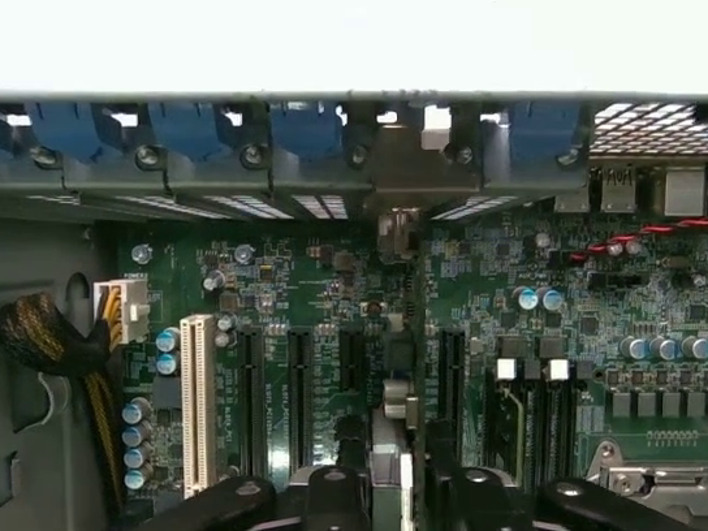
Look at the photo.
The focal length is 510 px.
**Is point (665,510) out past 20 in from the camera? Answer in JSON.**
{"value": false}

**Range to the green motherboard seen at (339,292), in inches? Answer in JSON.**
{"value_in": 8.2}

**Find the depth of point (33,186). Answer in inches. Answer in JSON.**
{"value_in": 4.0}

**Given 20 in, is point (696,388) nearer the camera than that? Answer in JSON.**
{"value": true}

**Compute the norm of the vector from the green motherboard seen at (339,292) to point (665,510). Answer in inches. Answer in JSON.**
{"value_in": 6.4}

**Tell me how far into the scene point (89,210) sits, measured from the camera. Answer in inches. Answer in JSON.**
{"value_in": 5.7}

